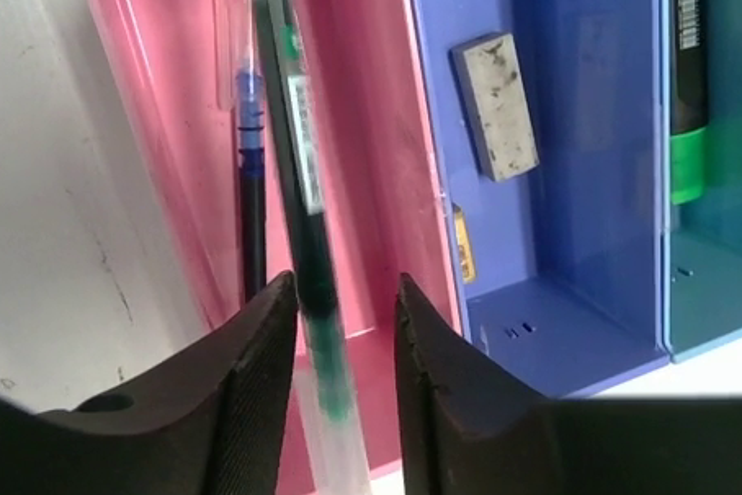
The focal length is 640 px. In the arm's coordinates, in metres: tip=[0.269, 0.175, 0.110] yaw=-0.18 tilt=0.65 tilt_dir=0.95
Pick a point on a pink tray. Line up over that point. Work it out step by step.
Pink tray: at (149, 59)
Spot straight below the gripper: (343, 285)
Error right in the image ≈ -0.040 m
Error up in the image ≈ 0.046 m
Image right, in the arm's axes = (cos(yaw), sin(yaw)) = (cos(-0.18), sin(-0.18)) = (0.984, -0.179)
Image up, in the arm's axes = (-sin(yaw), cos(yaw)) = (0.179, 0.984)
Move = error right × image right + error up × image up = -0.040 × (0.984, -0.179) + 0.046 × (0.179, 0.984) = (-0.031, 0.052) m
Goal = tip + move = (0.269, 0.175) + (-0.031, 0.052) = (0.238, 0.227) m
Distance to move = √((-0.031)² + 0.052²) = 0.061 m
Lined up already (within 0.02 m)? 0.061 ≥ 0.02, so no
